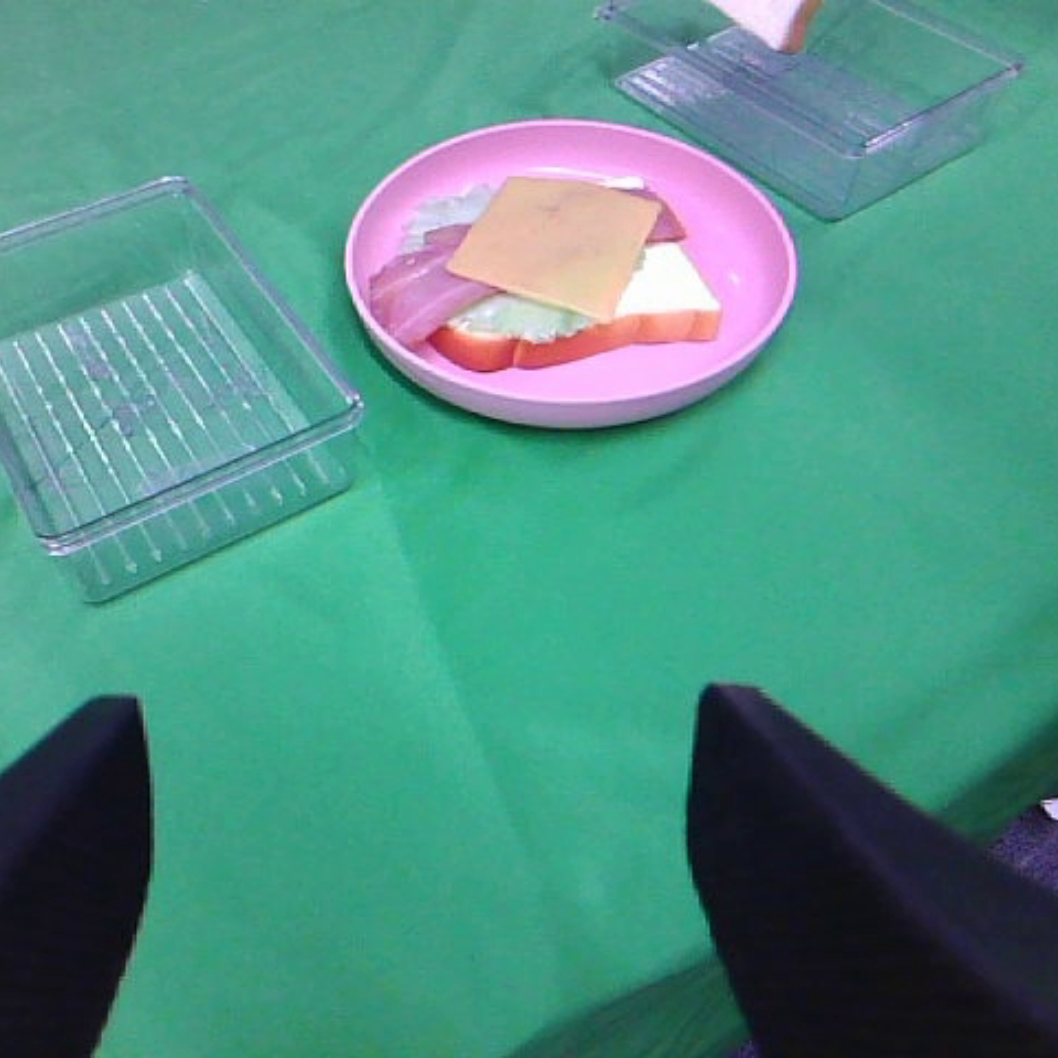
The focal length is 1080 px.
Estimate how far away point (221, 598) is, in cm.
42.8
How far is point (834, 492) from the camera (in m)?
0.45
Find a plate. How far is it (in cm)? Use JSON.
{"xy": [739, 243], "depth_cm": 53.6}
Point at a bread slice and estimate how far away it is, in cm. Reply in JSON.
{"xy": [666, 303], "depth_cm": 50.0}
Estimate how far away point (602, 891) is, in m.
0.35
